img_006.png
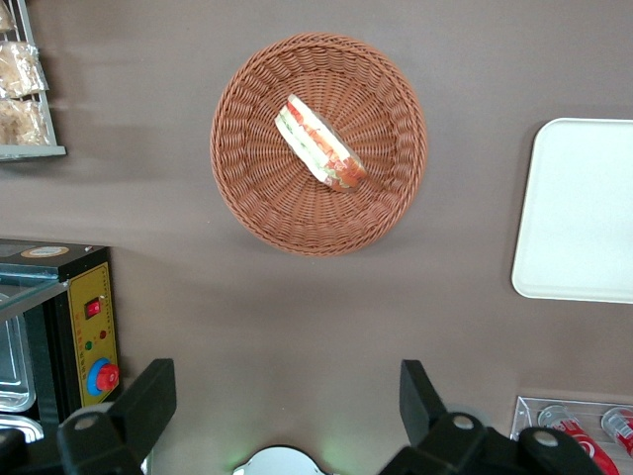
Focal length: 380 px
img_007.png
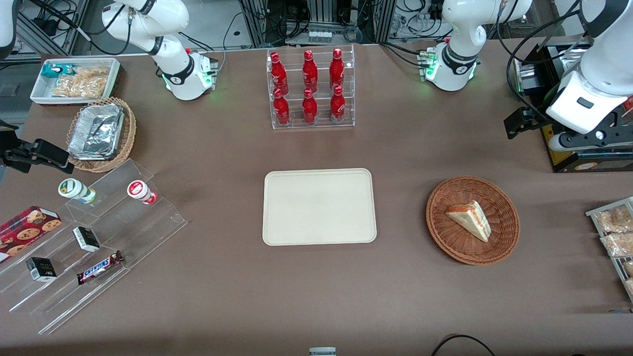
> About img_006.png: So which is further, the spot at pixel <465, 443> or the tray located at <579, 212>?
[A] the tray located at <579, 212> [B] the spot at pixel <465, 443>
[A]
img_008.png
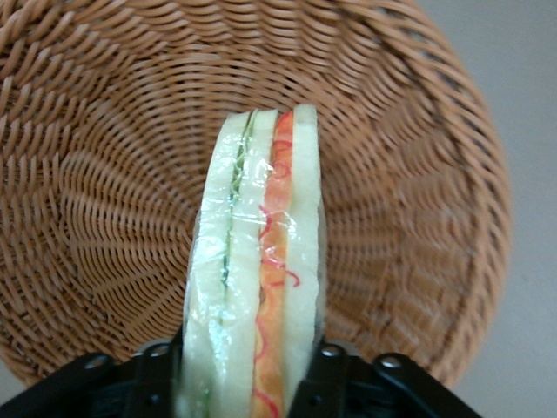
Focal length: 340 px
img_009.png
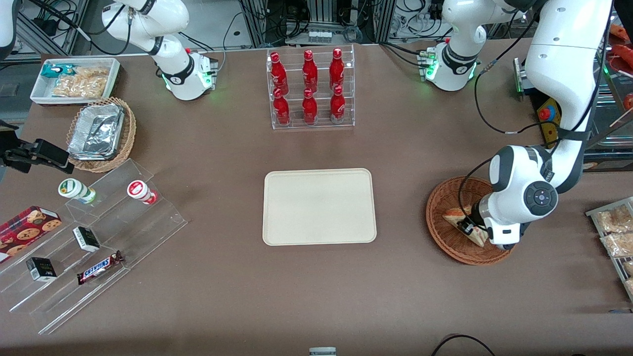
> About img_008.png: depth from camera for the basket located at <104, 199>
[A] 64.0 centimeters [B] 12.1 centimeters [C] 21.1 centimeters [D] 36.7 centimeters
[C]
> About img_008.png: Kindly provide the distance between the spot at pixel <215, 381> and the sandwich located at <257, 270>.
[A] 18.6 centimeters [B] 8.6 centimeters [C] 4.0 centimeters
[C]
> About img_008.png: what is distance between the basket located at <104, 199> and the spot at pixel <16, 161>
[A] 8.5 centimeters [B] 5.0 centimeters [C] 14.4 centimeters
[B]
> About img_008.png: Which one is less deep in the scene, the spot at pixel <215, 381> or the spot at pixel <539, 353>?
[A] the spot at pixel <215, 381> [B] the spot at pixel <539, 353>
[A]
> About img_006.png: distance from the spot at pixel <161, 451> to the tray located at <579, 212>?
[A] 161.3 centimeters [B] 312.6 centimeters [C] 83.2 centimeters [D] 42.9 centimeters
[C]
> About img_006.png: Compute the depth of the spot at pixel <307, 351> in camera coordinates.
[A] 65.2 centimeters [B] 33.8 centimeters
[A]
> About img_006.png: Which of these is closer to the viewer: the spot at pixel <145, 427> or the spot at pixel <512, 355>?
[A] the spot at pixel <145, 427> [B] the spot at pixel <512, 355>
[A]
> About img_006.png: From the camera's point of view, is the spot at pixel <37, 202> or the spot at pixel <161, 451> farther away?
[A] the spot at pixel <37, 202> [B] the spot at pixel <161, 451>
[B]
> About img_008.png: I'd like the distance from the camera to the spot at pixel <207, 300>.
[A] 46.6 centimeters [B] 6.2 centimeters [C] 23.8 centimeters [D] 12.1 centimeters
[D]
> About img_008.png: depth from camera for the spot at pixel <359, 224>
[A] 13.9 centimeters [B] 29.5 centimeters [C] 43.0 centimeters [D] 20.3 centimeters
[D]
